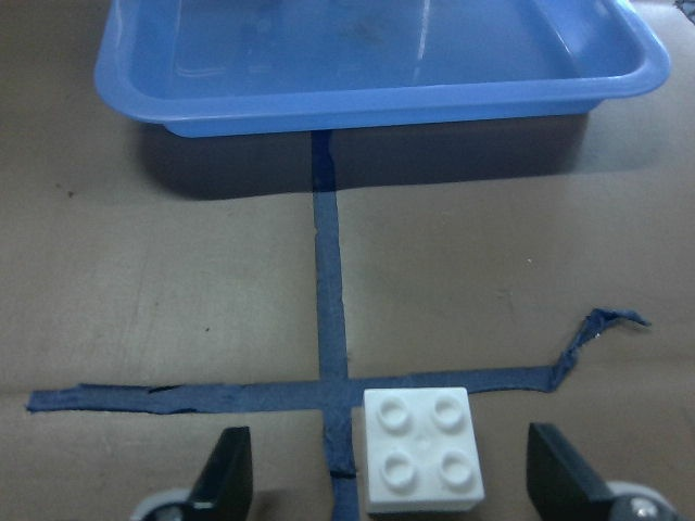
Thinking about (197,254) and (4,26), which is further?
(4,26)

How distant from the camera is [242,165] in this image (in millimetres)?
232

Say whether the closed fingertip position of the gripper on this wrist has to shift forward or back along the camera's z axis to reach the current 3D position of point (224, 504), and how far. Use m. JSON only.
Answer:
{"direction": "back", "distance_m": 0.054}

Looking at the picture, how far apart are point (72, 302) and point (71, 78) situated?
0.141m

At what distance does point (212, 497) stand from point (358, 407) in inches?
2.92

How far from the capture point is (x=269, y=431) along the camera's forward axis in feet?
0.546

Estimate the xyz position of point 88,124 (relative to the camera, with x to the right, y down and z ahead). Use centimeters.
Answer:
(-13.0, -6.5, 24.5)

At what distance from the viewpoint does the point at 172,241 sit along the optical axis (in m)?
0.208

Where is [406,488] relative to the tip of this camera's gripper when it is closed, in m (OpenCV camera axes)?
(0.004, 0.004, -0.021)

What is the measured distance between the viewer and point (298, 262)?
204 mm

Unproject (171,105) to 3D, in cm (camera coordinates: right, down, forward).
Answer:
(-7.4, -6.1, 20.3)

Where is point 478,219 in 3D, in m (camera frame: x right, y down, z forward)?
(0.054, -0.016, 0.219)

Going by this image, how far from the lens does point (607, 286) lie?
0.202 m

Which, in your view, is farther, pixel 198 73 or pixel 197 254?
pixel 198 73

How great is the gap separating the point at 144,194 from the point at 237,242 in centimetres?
5.0

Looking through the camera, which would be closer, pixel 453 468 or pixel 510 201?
pixel 453 468

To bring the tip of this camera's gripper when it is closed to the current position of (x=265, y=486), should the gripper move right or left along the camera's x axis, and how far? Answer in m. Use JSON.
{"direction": "left", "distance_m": 0.033}

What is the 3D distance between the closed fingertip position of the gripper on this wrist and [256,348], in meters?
0.058

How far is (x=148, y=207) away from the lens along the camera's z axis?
0.217m

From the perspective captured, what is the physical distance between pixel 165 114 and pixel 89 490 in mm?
138

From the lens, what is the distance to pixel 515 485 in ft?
0.435

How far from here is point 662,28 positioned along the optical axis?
1.016 feet

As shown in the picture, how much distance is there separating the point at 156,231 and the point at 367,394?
0.117 m

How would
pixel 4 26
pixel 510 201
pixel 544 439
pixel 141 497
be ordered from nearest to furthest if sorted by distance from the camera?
pixel 544 439 → pixel 141 497 → pixel 510 201 → pixel 4 26

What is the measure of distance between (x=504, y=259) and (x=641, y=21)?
14.9 cm

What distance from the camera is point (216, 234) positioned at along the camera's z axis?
0.690 feet

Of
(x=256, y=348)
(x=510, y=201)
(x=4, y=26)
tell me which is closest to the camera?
(x=256, y=348)
